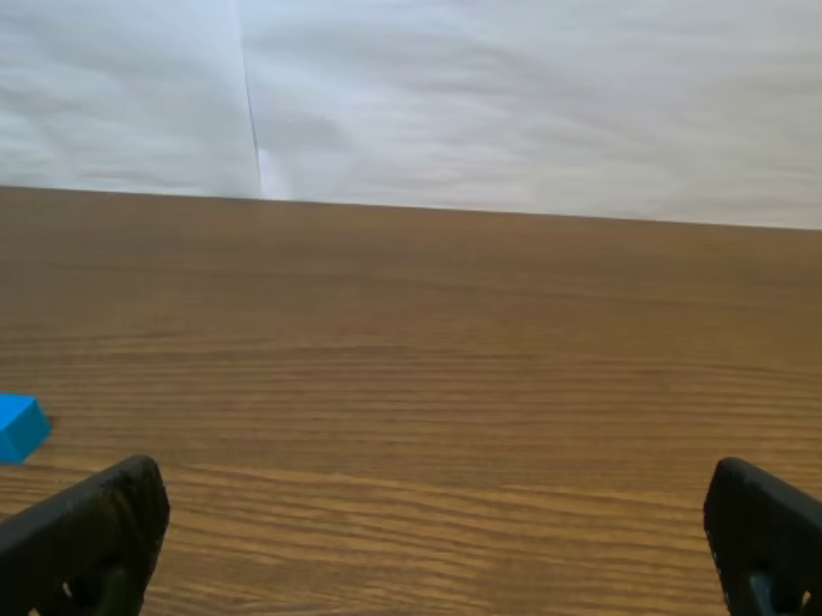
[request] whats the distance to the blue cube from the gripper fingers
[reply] 0.31m
